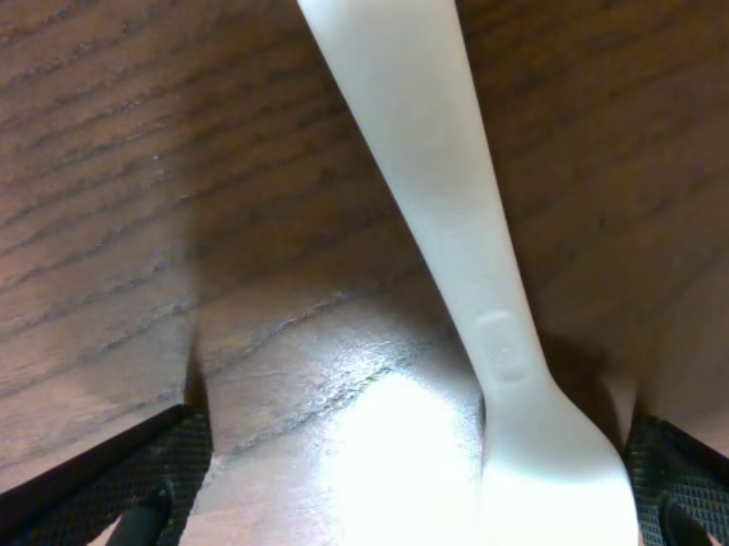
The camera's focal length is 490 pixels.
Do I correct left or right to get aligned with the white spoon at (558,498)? Right
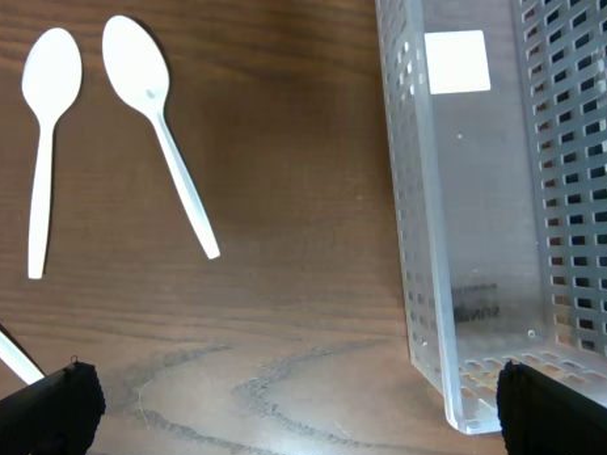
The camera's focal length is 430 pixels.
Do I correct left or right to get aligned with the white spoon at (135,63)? Left
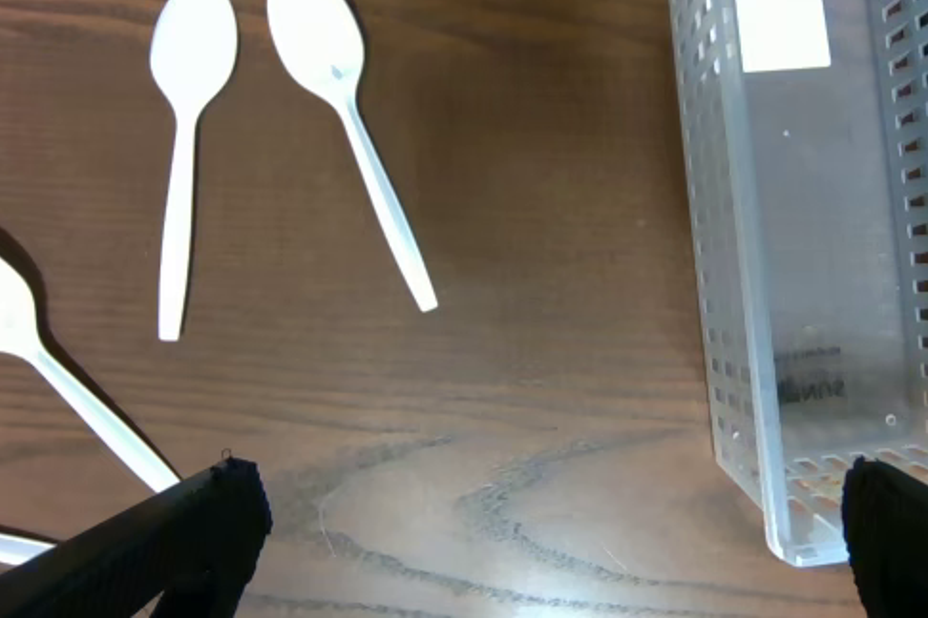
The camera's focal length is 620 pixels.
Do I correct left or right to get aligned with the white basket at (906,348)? Right
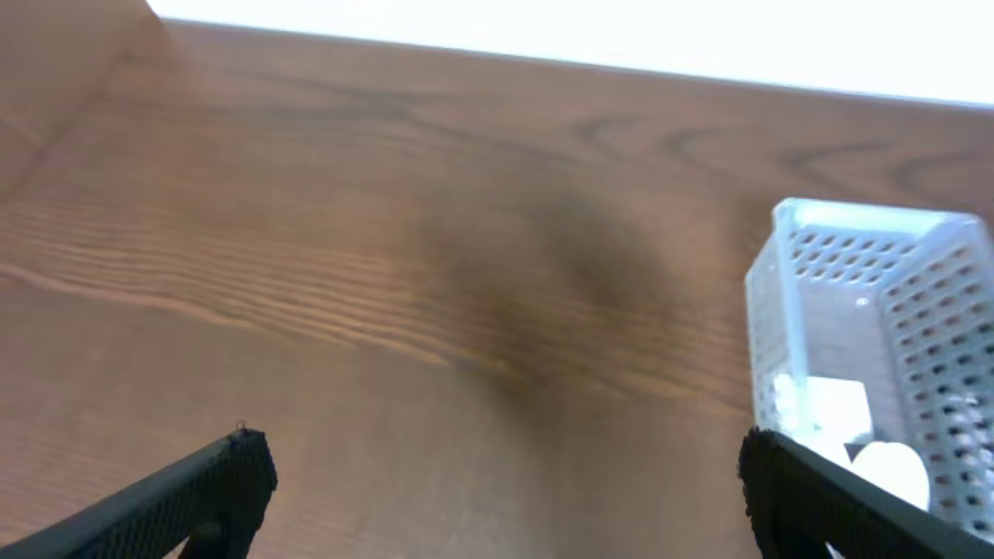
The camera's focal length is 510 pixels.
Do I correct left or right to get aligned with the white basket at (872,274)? Right
